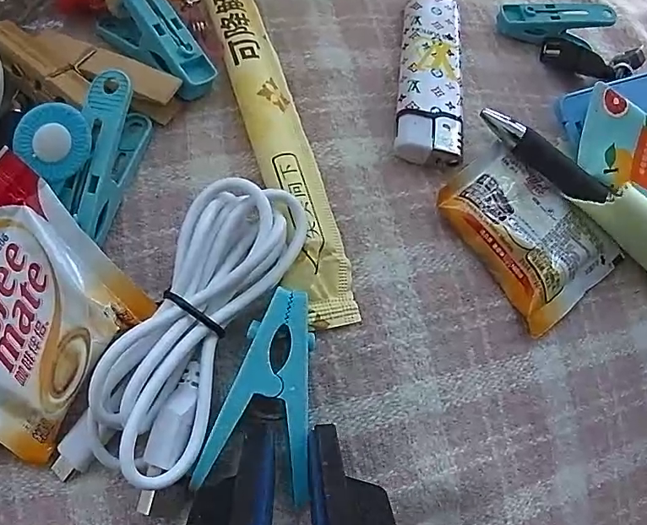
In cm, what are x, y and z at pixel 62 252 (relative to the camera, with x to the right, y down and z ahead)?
(-6.2, -0.3, 11.3)

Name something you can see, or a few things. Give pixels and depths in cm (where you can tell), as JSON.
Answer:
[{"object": "pen", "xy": [545, 152], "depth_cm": 16.4}, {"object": "blue clothes peg", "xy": [270, 365], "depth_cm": 12.0}, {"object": "snack packet", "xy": [529, 246], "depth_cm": 15.7}, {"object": "lighter", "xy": [431, 77], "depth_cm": 16.8}, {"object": "yellow straw pack", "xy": [266, 102], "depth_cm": 15.0}, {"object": "coiled white cable", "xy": [199, 305]}]

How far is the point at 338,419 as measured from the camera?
0.435 ft

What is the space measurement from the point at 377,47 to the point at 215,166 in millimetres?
80

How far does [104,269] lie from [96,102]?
46 mm

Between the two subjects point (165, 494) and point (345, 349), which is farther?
point (345, 349)

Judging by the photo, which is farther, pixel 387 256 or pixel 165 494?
pixel 387 256

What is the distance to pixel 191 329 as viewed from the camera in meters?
0.118

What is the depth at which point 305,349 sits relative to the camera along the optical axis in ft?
0.401

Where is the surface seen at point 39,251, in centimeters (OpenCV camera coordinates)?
(-6.9, -0.4, 11.3)

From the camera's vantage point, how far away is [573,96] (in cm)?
17.4

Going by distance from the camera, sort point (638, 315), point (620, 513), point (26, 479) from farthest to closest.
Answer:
1. point (638, 315)
2. point (620, 513)
3. point (26, 479)

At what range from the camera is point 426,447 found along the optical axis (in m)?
0.134

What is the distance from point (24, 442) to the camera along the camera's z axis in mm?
108

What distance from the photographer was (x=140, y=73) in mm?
145

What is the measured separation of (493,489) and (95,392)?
11.0cm

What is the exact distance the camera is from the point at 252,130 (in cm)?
14.9

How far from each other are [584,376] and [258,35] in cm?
15.5
